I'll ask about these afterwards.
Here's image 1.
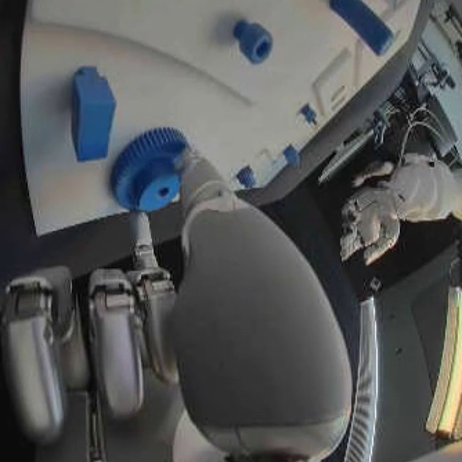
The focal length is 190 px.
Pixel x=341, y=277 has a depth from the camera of 203.6 centimetres.
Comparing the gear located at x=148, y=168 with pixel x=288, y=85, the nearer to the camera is the gear located at x=148, y=168.
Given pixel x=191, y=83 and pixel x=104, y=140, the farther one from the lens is pixel x=191, y=83.
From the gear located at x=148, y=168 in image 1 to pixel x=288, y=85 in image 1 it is 13.1 centimetres.
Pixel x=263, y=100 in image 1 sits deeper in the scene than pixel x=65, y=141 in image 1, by 8.2 centimetres.
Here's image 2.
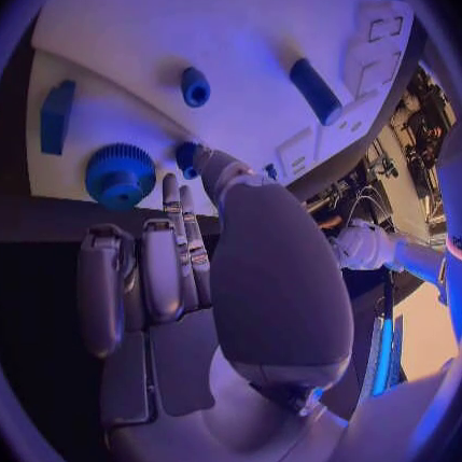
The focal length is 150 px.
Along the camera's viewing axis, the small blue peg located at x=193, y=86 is 5.0 centimetres out.
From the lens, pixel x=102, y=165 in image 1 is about 9.3 centimetres away.
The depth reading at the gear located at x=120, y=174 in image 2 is 8.4 centimetres.
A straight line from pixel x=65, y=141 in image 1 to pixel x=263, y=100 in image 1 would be 14.5 centimetres long.
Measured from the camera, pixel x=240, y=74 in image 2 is 6.6 centimetres away.
